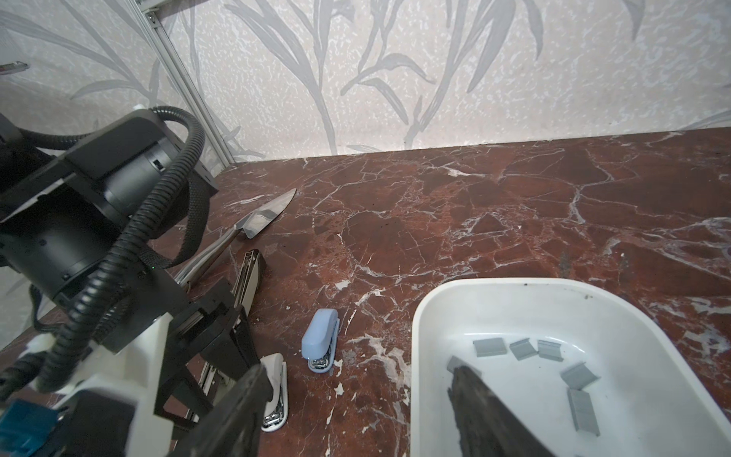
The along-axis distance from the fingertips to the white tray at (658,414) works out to 38mm.
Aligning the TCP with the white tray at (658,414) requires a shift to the right.
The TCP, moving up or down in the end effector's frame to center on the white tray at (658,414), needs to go 93mm down.
